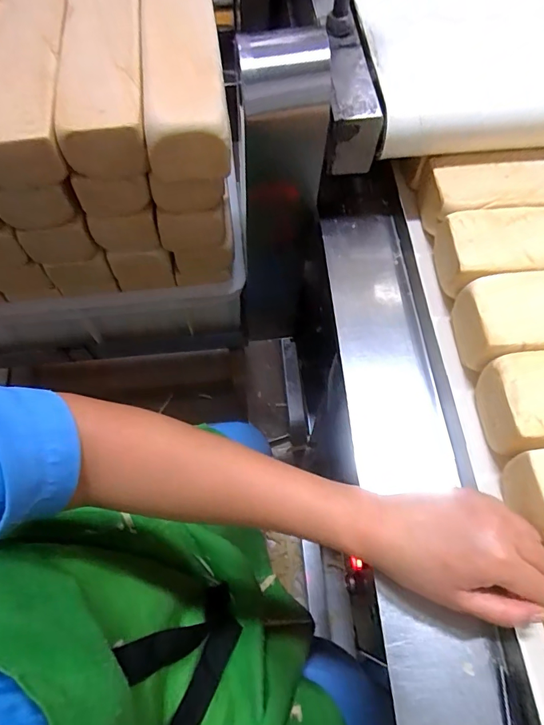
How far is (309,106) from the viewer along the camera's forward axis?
411mm

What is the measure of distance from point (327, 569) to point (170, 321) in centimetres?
78.6

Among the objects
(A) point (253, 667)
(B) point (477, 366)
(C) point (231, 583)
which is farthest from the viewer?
(C) point (231, 583)

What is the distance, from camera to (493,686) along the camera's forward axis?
0.982ft

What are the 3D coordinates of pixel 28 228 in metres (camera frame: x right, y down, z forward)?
(-0.268, -0.146, 0.467)

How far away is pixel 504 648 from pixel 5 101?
59.2 centimetres

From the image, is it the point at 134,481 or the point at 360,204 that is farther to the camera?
the point at 360,204

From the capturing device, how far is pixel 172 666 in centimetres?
40.3

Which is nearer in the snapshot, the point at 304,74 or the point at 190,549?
the point at 304,74

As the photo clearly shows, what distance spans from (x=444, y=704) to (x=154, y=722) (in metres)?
0.235

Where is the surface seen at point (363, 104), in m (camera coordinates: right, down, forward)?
(0.082, -0.237, 0.423)

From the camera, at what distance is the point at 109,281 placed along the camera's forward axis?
572 mm

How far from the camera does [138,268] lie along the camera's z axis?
55.4 centimetres

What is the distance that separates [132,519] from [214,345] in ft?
1.004

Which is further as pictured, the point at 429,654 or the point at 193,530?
the point at 193,530

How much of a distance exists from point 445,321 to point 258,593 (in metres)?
0.400

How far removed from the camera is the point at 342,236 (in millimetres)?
481

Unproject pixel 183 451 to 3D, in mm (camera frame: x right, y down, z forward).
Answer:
(-64, 64, 306)

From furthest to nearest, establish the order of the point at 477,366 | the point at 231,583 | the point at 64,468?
the point at 231,583
the point at 477,366
the point at 64,468

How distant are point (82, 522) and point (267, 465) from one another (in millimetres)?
269

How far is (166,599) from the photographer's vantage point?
1.406 ft

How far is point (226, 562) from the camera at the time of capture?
53.9 cm

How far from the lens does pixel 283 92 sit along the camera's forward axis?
40.0cm
